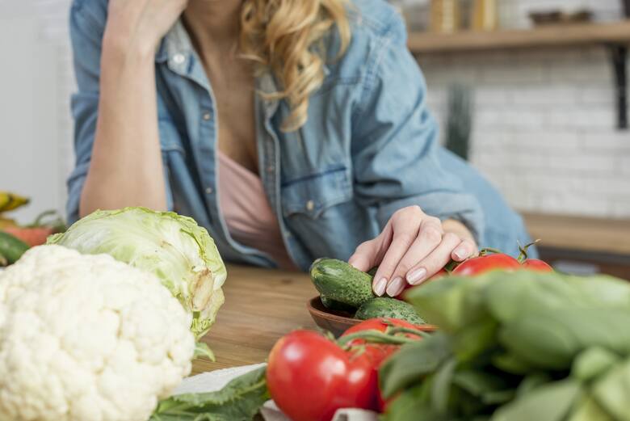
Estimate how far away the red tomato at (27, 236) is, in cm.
142.4
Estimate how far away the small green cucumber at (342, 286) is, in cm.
86.5
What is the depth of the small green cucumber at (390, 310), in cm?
82.4
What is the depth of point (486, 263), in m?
0.75
